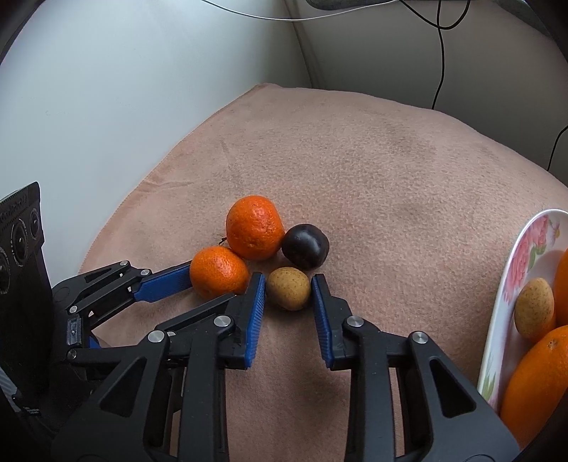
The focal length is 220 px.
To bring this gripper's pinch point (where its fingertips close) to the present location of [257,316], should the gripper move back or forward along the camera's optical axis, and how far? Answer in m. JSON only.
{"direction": "back", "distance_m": 0.041}

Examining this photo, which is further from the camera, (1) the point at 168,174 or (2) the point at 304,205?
(1) the point at 168,174

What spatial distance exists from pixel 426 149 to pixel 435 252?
0.091m

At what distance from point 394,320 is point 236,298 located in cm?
8.2

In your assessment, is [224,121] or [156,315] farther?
[224,121]

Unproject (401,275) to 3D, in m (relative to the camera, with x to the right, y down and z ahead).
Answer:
(0.065, 0.029, 0.108)

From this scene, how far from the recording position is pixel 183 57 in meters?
0.199

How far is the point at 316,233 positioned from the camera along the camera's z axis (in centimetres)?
12.3

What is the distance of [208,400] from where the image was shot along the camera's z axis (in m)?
0.041

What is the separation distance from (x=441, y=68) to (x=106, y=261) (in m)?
0.513

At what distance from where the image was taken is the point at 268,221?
0.401 ft

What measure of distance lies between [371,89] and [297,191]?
304 mm

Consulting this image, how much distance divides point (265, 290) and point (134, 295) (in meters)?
0.086

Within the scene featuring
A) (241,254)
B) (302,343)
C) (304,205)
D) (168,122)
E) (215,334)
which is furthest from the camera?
(168,122)

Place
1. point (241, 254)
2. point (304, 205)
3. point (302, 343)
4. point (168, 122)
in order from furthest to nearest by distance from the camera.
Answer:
1. point (168, 122)
2. point (304, 205)
3. point (241, 254)
4. point (302, 343)

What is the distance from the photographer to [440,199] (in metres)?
0.122

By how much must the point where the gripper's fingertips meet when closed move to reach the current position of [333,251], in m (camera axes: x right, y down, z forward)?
(0.028, -0.020, 0.001)

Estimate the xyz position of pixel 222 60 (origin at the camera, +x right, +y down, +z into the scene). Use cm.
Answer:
(-9.2, -23.8, 24.3)

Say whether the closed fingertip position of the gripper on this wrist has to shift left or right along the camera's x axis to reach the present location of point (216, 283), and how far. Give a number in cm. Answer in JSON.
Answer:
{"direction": "left", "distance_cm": 3.9}

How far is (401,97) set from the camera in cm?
28.8

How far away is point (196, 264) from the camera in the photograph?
117 millimetres

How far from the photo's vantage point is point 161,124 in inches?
8.96

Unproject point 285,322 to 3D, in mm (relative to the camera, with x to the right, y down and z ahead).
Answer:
(0, 55, 115)

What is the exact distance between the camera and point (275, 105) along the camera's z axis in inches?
9.88

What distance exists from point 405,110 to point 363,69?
0.190 meters

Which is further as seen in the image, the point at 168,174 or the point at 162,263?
the point at 168,174

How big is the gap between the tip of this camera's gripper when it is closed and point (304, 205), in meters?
0.057
